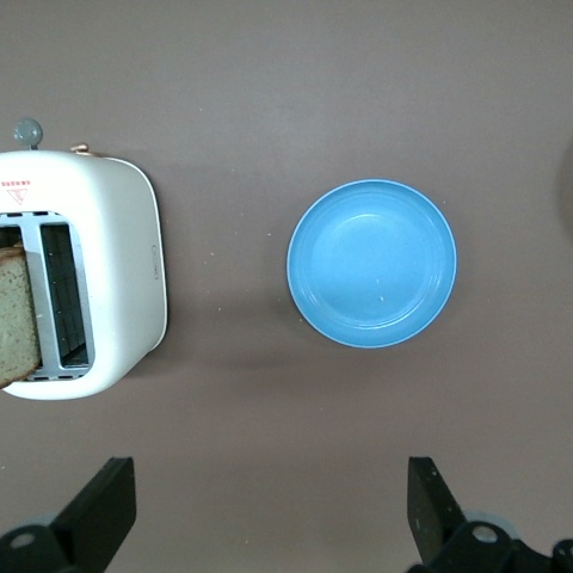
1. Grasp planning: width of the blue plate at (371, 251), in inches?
7.8 in
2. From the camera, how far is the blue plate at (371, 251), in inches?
21.8 in
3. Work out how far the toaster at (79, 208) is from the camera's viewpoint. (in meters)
0.388 m
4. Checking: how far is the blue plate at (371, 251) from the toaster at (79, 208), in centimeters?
31.8 cm
